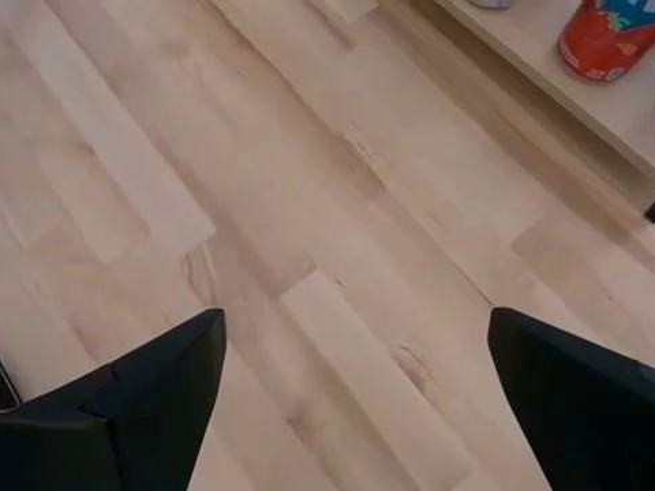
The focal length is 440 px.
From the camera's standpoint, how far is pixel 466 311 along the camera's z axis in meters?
0.36

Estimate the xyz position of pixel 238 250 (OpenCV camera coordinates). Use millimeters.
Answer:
(-75, 4, 372)

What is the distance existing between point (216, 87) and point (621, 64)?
1.149 ft

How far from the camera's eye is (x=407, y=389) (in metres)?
0.34

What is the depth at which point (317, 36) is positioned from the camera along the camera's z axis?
0.45 metres

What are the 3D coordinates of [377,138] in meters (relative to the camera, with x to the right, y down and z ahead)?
(0.046, -0.099, 0.411)

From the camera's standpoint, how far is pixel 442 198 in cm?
39.1

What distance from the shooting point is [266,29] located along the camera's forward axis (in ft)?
1.48

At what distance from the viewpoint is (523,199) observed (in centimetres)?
39.3

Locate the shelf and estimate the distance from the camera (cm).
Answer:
(543, 82), 38.6 cm

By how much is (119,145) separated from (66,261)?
115 mm

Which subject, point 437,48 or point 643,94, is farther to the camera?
point 437,48

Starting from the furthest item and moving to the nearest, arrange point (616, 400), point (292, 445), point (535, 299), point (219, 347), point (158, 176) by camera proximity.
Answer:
point (158, 176), point (535, 299), point (292, 445), point (219, 347), point (616, 400)

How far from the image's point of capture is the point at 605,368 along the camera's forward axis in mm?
72

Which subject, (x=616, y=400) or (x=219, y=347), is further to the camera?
(x=219, y=347)

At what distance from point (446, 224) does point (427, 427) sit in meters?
0.17

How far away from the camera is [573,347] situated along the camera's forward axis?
8.1cm

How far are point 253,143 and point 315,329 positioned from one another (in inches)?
7.05
